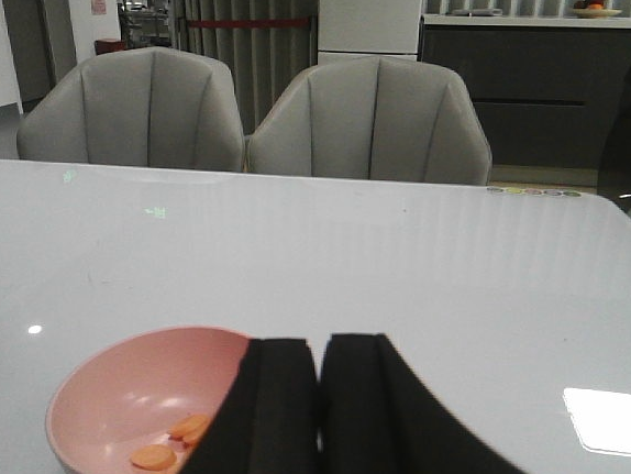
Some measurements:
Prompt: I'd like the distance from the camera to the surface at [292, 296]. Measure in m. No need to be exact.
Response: 0.54 meters

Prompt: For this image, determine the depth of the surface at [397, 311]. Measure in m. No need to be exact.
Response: 0.51 meters

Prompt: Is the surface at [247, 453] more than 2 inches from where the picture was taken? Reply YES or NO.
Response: YES

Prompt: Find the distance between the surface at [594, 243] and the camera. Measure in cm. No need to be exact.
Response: 67 centimeters

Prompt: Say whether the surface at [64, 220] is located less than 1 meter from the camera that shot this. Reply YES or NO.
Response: YES

